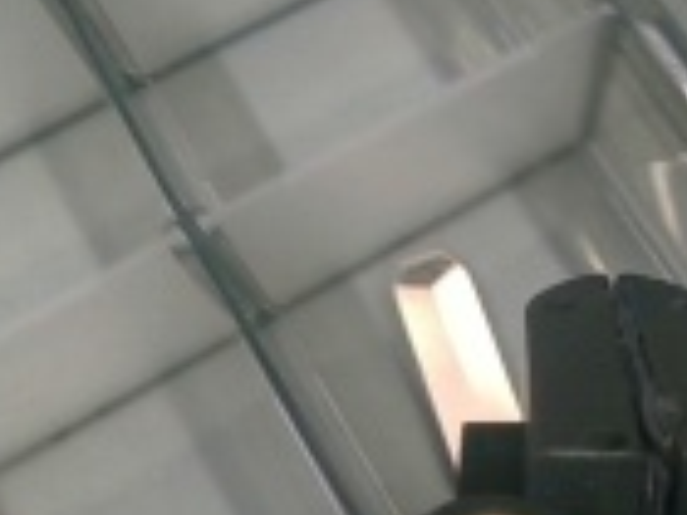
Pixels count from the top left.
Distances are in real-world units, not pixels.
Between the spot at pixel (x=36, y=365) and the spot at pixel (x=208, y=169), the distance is 5.0 centimetres.
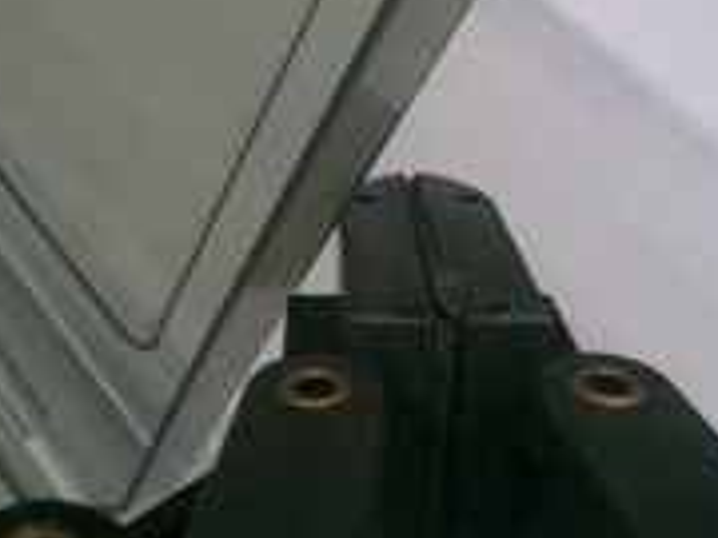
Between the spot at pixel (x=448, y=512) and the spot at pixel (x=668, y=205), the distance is 12.3 centimetres.
